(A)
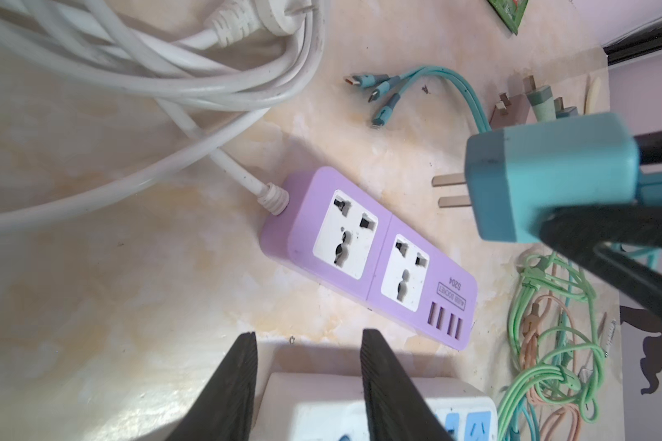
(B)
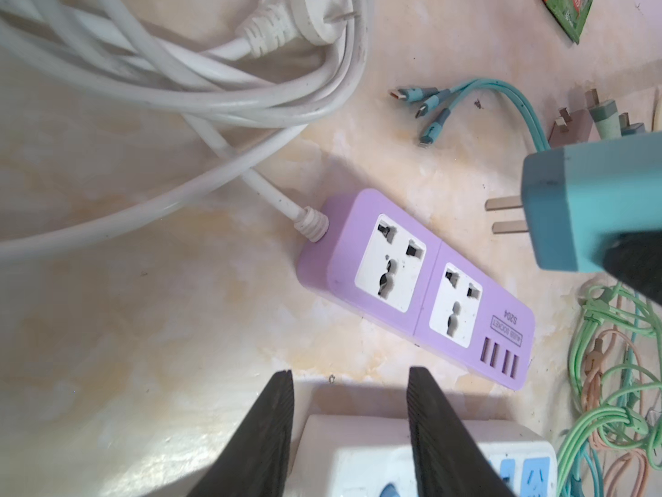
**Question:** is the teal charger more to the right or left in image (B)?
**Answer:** Right

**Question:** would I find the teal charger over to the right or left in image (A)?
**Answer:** Right

